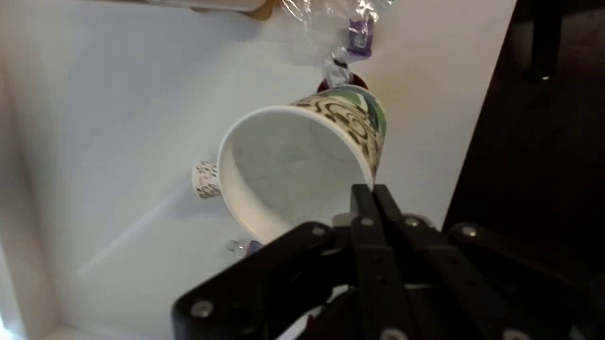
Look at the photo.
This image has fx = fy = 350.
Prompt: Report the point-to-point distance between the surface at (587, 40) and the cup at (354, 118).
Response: 155 cm

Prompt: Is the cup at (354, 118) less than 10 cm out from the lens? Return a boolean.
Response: false

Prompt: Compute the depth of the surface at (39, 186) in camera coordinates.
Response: 91 cm

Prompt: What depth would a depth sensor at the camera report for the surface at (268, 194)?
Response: 22 cm

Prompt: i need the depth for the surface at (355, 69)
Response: 65 cm

